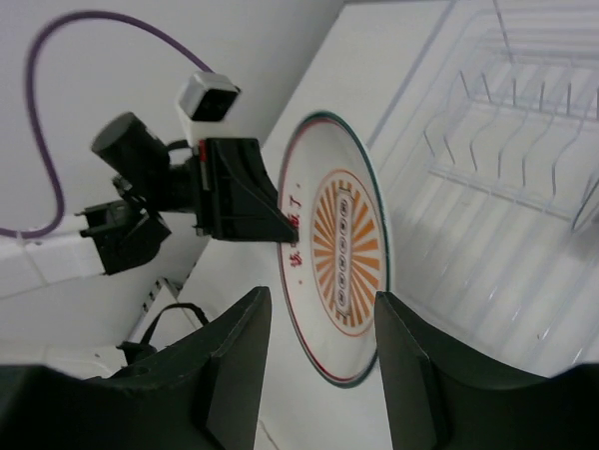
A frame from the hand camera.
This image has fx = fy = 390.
What direction should the gripper shift laterally to get farther from the rack seen at (524, 114)?
(A) left
(B) right
Answer: (A)
For a robot that picked up the plate seen at (333, 272), which way would it carry it to reach the rack seen at (524, 114), left or right in the frame?
(A) left
(B) right
Answer: (B)
Assuming the rack seen at (524, 114) stays put, should the plate seen at (333, 272) be carried down or up in the picture to reach it?
(A) up
(B) down
Answer: (A)
Look at the plate seen at (333, 272). Is the rack seen at (524, 114) closer to the camera than that, or farther?
(A) farther
(B) closer
Answer: (A)
